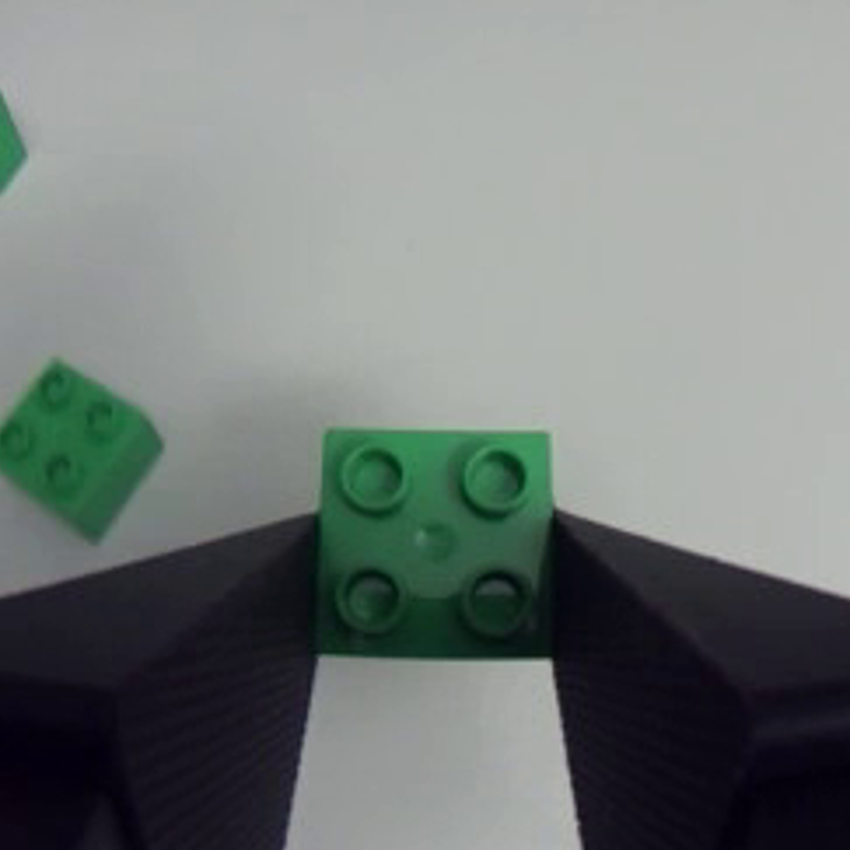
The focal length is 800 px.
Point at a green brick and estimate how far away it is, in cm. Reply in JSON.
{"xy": [431, 491], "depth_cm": 10.8}
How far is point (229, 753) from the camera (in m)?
0.063
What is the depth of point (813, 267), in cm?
23.5
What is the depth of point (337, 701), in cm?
15.9
